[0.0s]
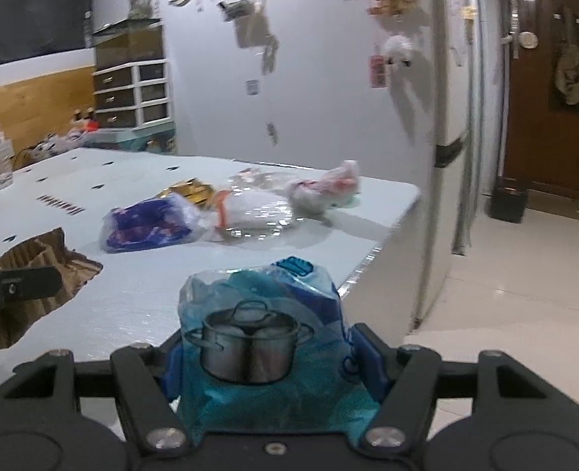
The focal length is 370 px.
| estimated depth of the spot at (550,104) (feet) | 7 |
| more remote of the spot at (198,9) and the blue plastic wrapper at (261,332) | spot at (198,9) |
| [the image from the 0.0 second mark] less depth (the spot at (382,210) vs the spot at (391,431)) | spot at (391,431) |
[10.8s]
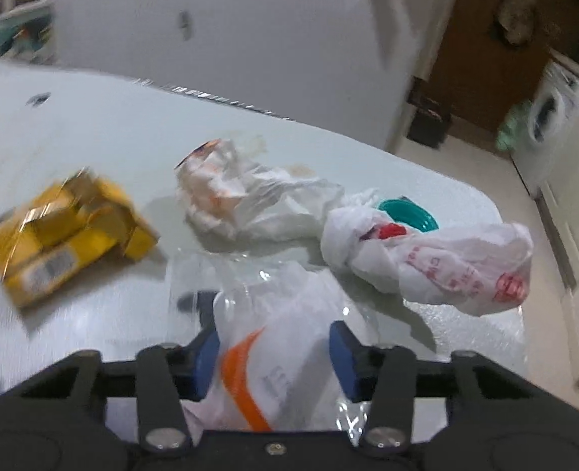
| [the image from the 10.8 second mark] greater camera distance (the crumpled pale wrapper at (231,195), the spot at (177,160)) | spot at (177,160) |
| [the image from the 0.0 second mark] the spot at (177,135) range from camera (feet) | 5 |
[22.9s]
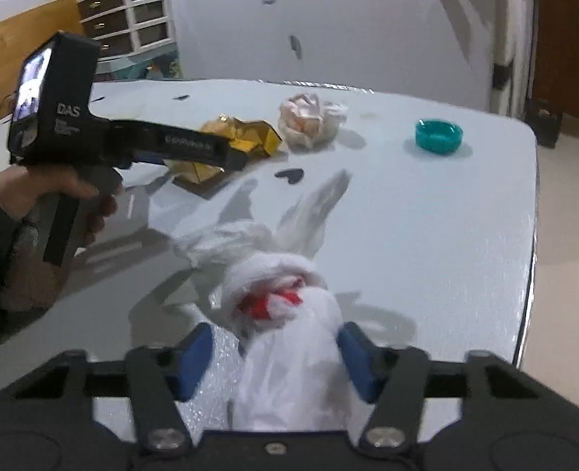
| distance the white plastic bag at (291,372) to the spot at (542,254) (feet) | 5 |
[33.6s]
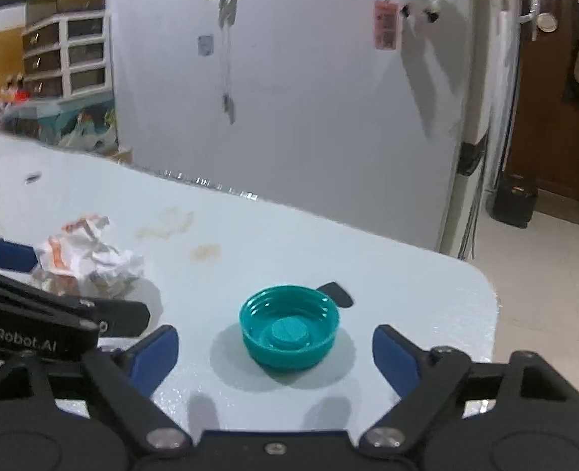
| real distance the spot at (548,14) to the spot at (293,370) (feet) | 9 |
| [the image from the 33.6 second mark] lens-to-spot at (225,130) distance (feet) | 3 |
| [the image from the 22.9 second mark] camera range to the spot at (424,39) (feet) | 3 |
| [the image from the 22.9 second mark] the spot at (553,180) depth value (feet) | 5 |
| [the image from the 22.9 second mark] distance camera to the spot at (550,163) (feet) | 6 |
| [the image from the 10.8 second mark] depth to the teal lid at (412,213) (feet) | 1 |
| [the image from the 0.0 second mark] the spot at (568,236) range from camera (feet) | 6 |
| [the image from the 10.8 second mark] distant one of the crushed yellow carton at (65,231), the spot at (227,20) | spot at (227,20) |
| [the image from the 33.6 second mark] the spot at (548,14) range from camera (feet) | 6 |
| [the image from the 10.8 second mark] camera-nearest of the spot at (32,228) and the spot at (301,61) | spot at (32,228) |
